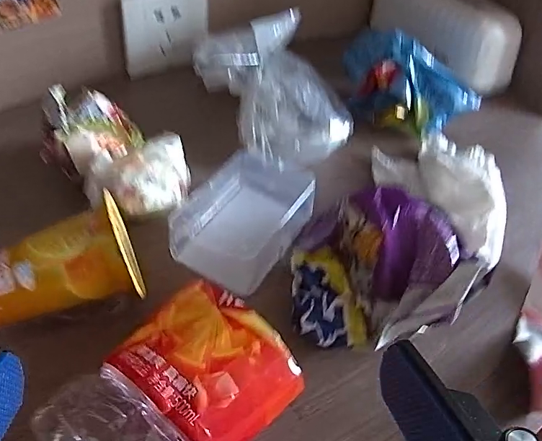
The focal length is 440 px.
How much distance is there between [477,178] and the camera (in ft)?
0.94

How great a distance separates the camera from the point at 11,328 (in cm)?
20.5

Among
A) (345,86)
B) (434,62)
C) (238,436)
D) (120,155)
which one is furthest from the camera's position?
(345,86)

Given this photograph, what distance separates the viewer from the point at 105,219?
0.20m

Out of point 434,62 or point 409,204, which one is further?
point 434,62

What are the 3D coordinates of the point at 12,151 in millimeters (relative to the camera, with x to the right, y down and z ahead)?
(-206, -57, 312)

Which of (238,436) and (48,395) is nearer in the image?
(238,436)

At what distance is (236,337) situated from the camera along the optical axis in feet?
0.57

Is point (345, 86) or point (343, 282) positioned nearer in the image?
point (343, 282)

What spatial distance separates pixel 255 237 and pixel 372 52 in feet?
0.67

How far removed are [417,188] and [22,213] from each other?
27.8 cm

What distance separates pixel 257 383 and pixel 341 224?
0.09m

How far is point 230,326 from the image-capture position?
0.582ft

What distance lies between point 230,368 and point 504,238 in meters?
0.23

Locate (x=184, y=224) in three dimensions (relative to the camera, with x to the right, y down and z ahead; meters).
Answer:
(-0.051, 0.003, 0.262)

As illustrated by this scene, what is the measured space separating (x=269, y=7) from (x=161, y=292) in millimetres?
337

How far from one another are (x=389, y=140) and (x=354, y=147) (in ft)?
0.12

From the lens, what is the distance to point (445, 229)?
8.10 inches

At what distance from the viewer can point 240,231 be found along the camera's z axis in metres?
0.27

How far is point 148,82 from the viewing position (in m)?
0.39

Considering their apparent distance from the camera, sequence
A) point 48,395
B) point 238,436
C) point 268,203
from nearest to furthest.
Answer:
point 238,436, point 48,395, point 268,203

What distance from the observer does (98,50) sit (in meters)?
0.37

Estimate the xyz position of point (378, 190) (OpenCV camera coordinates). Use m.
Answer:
(0.052, -0.014, 0.209)
